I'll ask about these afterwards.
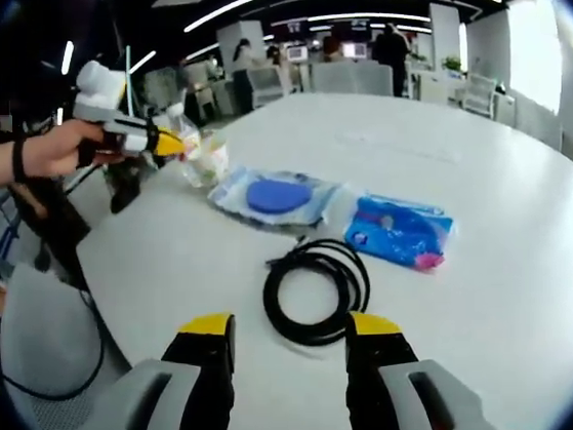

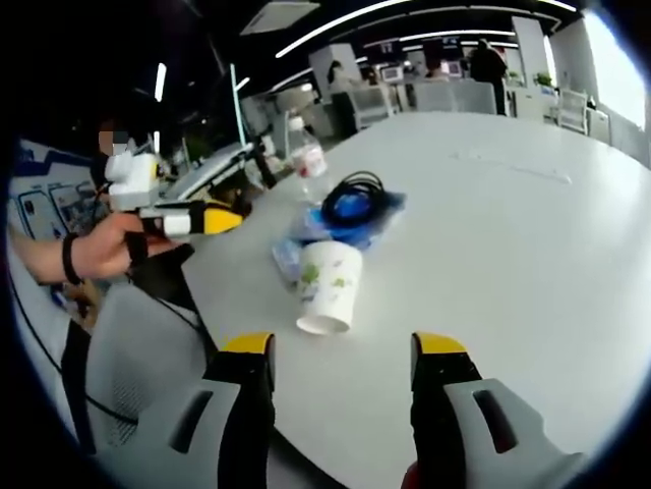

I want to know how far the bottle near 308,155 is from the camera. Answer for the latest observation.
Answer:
Measured from the camera, the bottle near 308,155 is 36.8 centimeters away.
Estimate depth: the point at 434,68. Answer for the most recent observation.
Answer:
The z-distance from the camera to the point at 434,68 is 176.5 centimeters.
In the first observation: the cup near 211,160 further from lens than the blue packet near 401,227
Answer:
Yes.
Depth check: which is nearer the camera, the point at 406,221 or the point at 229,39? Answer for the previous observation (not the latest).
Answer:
The nearer to the camera, of the point at 406,221 and the point at 229,39, is the point at 406,221.
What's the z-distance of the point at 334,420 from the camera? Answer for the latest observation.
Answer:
Judging by eye, the point at 334,420 is 13.8 centimeters from the camera.
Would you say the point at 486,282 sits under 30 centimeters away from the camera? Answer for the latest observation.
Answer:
Yes.
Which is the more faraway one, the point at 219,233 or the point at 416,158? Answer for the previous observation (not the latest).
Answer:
Ranking the point at 219,233 and the point at 416,158 by depth, the farther comes out as the point at 416,158.
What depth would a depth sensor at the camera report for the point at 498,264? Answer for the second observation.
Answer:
From where the picture was taken, the point at 498,264 is about 20.1 centimeters away.
